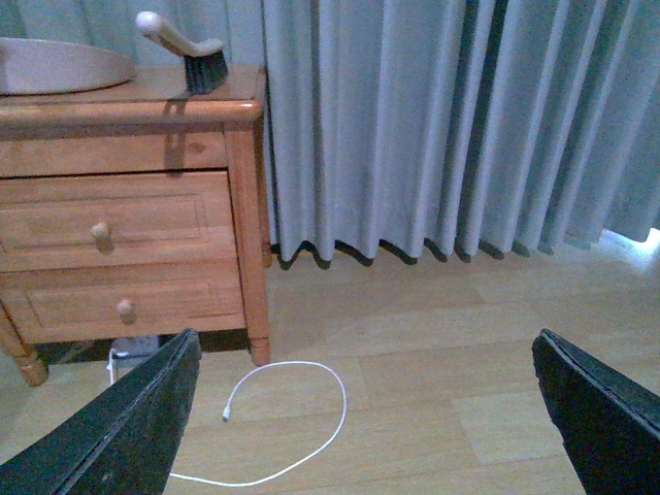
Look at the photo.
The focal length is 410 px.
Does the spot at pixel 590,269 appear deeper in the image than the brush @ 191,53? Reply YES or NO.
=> YES
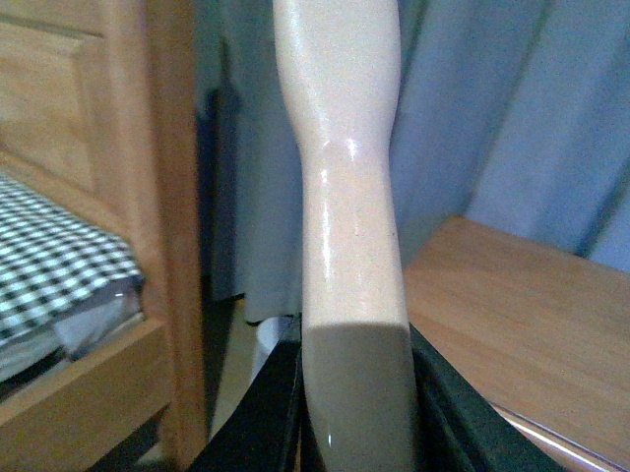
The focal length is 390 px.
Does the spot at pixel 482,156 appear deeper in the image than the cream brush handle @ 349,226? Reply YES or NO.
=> YES
